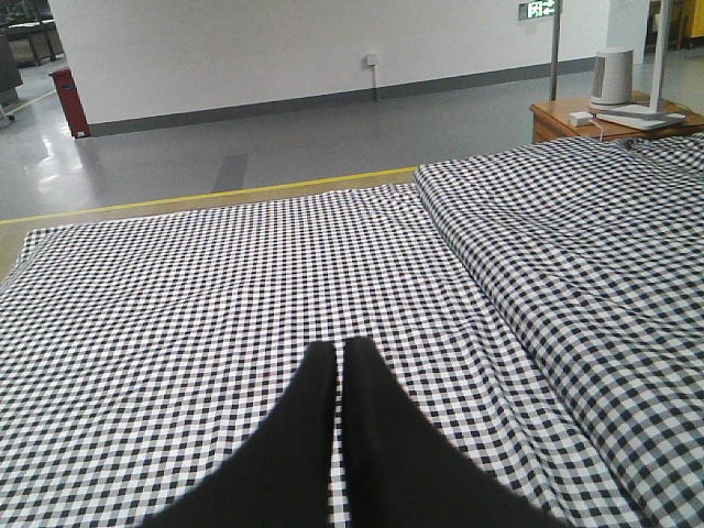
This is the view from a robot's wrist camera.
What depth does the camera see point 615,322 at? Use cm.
The depth of point 615,322 is 71.3 centimetres.

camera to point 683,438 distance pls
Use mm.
Relative to the camera, point 683,438 sits at a depth of 537 millimetres.

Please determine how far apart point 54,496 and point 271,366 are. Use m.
The segment joining point 54,496 and point 271,366 has a length of 0.317 metres.

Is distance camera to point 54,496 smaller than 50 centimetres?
Nope

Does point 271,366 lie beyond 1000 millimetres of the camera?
Nope

